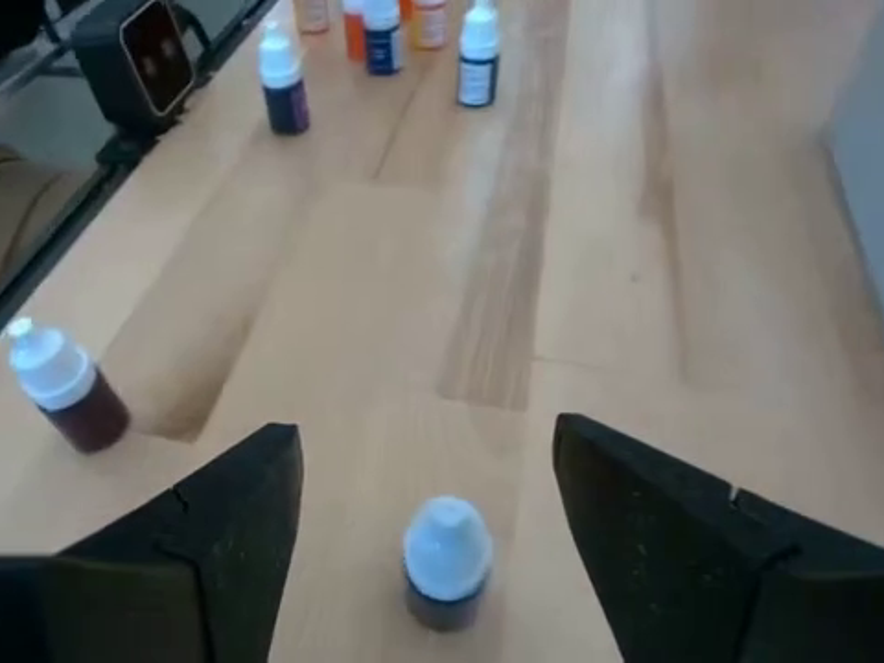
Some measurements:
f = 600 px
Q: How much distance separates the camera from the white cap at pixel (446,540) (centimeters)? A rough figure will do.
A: About 12 centimeters
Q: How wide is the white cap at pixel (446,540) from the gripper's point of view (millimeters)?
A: About 20 millimeters
